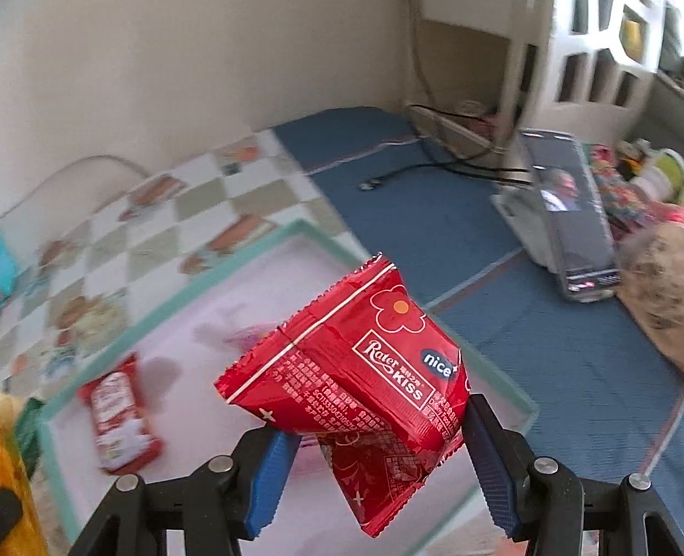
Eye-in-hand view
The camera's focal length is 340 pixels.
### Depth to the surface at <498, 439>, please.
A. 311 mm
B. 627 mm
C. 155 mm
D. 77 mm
D.

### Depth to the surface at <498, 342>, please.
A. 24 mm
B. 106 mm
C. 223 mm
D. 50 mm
C.

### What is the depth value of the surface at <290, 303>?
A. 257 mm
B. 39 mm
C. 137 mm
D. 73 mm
A.

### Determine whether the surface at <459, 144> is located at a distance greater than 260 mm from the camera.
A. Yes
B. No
A.

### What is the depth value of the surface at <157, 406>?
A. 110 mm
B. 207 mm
B.

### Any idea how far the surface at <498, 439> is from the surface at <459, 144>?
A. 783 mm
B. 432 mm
B.

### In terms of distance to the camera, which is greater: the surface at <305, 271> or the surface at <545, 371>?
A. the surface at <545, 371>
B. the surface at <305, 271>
B.

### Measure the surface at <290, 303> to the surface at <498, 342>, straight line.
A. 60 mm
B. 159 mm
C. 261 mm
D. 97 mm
B.

